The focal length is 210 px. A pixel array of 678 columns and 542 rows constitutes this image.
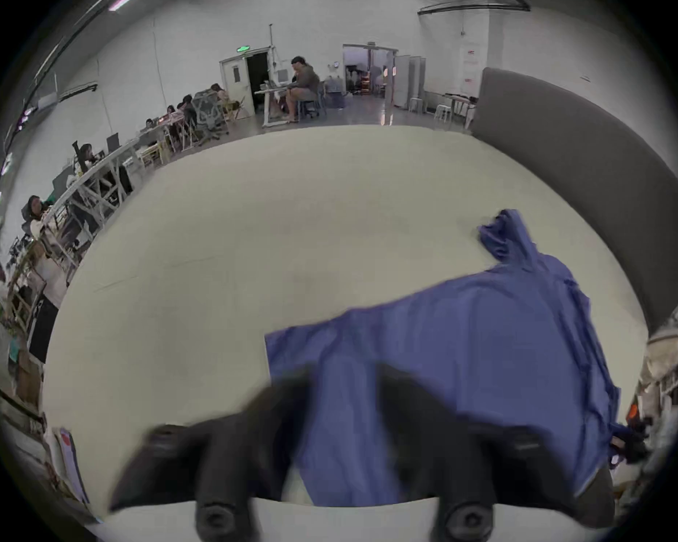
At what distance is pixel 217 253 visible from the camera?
1.039 feet

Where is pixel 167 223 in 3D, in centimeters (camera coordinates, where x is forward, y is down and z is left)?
(39.7, -12.1, 43.3)

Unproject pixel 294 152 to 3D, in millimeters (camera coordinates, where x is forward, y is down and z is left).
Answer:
(624, -407, 153)

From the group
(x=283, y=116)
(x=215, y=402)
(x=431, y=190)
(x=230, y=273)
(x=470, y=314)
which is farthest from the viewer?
(x=283, y=116)

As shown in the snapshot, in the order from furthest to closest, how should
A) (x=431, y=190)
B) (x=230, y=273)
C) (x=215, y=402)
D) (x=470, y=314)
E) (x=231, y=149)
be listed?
(x=231, y=149) > (x=431, y=190) > (x=230, y=273) > (x=470, y=314) > (x=215, y=402)

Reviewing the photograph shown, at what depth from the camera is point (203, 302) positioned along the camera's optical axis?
254 millimetres

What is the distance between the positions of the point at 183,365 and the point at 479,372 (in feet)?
1.164

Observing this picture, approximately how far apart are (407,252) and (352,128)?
2.804 ft

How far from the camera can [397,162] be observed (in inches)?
21.35

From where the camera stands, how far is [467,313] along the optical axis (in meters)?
0.230

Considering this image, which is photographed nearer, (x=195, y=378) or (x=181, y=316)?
(x=195, y=378)

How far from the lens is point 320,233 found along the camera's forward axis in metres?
0.338

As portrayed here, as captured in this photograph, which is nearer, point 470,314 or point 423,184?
point 470,314

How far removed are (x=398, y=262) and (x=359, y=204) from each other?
16.1 centimetres

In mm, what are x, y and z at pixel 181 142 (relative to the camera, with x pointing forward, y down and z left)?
(3139, -2877, 3515)

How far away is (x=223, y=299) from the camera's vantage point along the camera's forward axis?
257 mm

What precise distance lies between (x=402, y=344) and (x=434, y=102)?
7.630 metres

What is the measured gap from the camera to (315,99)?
2778mm

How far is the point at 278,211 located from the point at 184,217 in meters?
0.257

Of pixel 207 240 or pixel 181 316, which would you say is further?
pixel 207 240

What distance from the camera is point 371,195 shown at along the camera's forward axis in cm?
41.4

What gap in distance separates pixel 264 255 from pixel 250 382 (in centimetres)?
18.9

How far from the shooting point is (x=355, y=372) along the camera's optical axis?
19.2 cm
